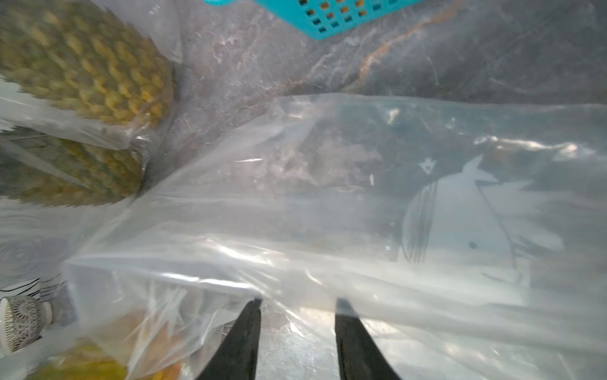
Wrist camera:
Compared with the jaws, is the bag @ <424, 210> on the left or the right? Right, as far as I can tell.
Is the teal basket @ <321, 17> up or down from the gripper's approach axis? Shift up.
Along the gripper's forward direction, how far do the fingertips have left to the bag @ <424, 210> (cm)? 7.3 cm.
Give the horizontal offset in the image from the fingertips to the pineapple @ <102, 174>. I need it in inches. Looks like 9.6 in left.
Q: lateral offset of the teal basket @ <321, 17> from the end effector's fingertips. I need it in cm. That's 1.6 cm right.
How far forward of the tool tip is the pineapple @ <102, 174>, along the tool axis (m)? About 0.178 m.
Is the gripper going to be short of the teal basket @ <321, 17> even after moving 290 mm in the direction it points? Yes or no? no
